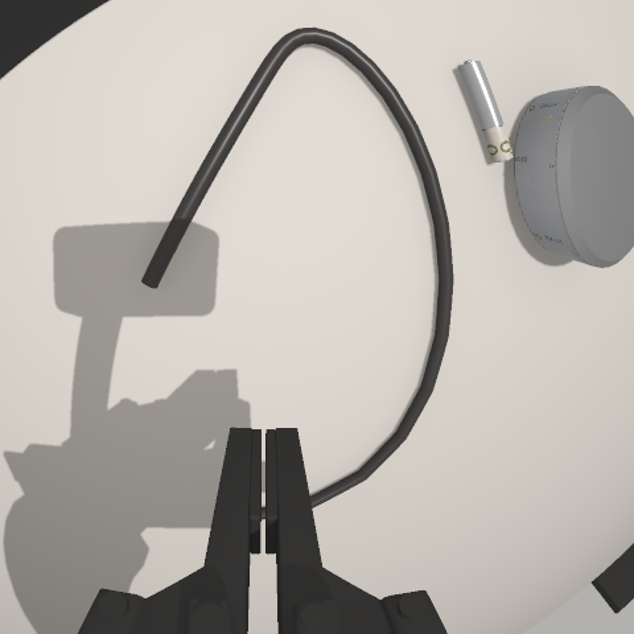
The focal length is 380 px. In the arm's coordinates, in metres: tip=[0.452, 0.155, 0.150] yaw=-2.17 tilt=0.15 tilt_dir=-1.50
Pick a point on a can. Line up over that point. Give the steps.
Can: at (583, 175)
Where the gripper would land: (245, 348)
Error right in the image ≈ 0.133 m
Error up in the image ≈ 0.080 m
Image right, in the arm's axes = (cos(yaw), sin(yaw)) = (cos(-2.17), sin(-2.17)) = (-0.564, -0.826)
Image up, in the arm's axes = (-sin(yaw), cos(yaw)) = (0.826, -0.564)
Move = error right × image right + error up × image up = 0.133 × (-0.564, -0.826) + 0.080 × (0.826, -0.564) = (-0.009, -0.155) m
Target = tip + move = (0.452, 0.155) + (-0.009, -0.155) = (0.443, 0.000) m
Length of the move = √((-0.009)² + (-0.155)²) = 0.155 m
Lined up before moving (within 0.02 m)? 0.155 ≥ 0.02, so no
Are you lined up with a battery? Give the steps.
Battery: at (486, 111)
Where the gripper would land: (245, 348)
Error right in the image ≈ 0.098 m
Error up in the image ≈ 0.101 m
Image right, in the arm's axes = (cos(yaw), sin(yaw)) = (cos(-2.17), sin(-2.17)) = (-0.564, -0.826)
Image up, in the arm's axes = (-sin(yaw), cos(yaw)) = (0.826, -0.564)
Move = error right × image right + error up × image up = 0.098 × (-0.564, -0.826) + 0.101 × (0.826, -0.564) = (0.028, -0.138) m
Target = tip + move = (0.452, 0.155) + (0.028, -0.138) = (0.480, 0.017) m
Length of the move = √(0.028² + (-0.138)²) = 0.141 m
Lined up (within 0.02 m)? 0.141 ≥ 0.02, so no
